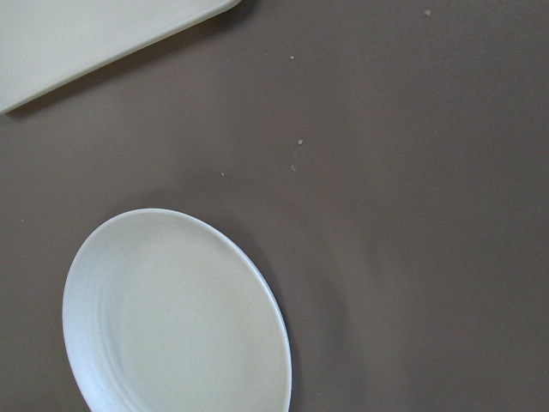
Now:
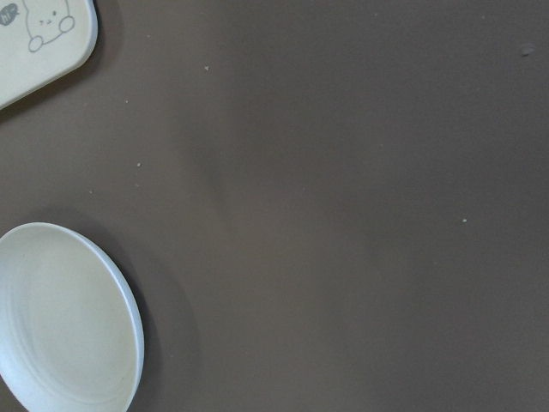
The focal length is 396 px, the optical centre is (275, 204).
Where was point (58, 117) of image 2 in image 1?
[186, 76]
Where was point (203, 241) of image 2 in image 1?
[387, 248]
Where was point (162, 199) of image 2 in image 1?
[329, 189]
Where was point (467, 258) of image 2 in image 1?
out of view
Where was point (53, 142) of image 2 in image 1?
[175, 109]
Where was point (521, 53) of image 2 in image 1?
out of view
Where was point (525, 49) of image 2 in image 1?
out of view
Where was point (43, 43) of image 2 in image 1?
out of view
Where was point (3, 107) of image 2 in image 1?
[109, 62]
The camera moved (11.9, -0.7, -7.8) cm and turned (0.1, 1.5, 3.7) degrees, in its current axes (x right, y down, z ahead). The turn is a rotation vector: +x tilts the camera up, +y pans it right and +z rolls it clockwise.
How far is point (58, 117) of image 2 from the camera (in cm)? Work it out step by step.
Match in image 1: (186, 76)
Lens distortion: small
Without the rotation = (186, 76) rotated by (-0.1, -1.5, -3.7) degrees = (167, 82)
Disparity in x = 167 - 58 = 109 px
Pixels from centre = 167 - 275 = -108 px
Depth = (focal length * move right - pixels from centre * move ahead) / disparity = (396 * 11.9 - (-108) * (-7.8)) / 109 = (4712.4 - 842.4) / 109 = 3870 / 109 = 35.5 cm
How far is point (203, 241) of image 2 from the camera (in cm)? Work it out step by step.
Match in image 1: (387, 248)
Lens distortion: small
Without the rotation = (387, 248) rotated by (-0.1, -1.5, -3.7) degrees = (379, 241)
Disparity in x = 379 - 203 = 176 px
Pixels from centre = 379 - 275 = 104 px
Depth = (focal length * move right - pixels from centre * move ahead) / disparity = (396 * 11.9 - 104 * (-7.8)) / 176 = (4712.4 - (-811.2)) / 176 = 5523.6 / 176 = 31.4 cm
